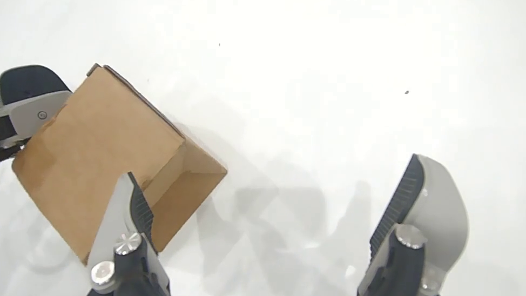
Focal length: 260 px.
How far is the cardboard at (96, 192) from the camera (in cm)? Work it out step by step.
Real span ≈ 8.8 cm
Opposite edges: (60, 234), (164, 116)
Span in pixels = sqrt((164 - 60)^2 + (234 - 116)^2) = 157 px
Depth = focal length * real span / span in pixels = 260 * 8.8 / 157 = 14.6 cm
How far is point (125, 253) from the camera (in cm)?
7.8
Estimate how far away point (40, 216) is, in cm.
22.1
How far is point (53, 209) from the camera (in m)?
0.138
